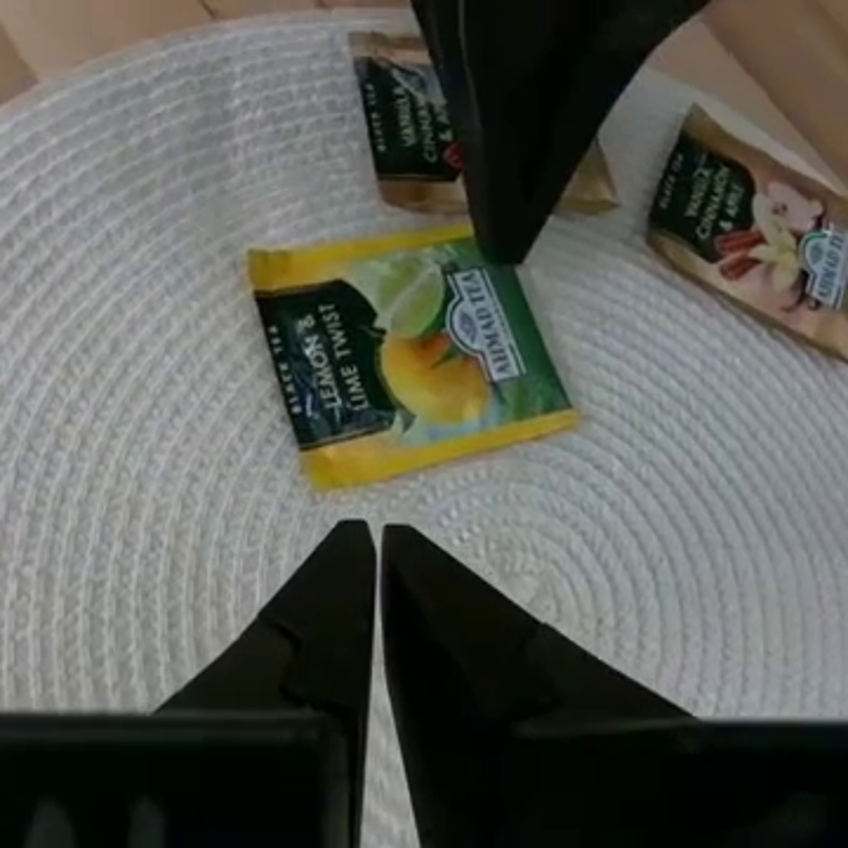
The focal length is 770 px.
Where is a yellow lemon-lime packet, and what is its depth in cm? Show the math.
Position in the image: (413, 361)
Opposite edges: (384, 239), (444, 460)
Apparent size = √((444 - 384)² + (460 - 239)²) = 229 px
Actual size ≈ 6.6 cm
Distance from the camera = focal length · actual size / apparent size = 770 · 6.6 / 229 = 22.2 cm
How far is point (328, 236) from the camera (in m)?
0.217
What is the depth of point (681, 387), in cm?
22.5
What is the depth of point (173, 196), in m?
0.212
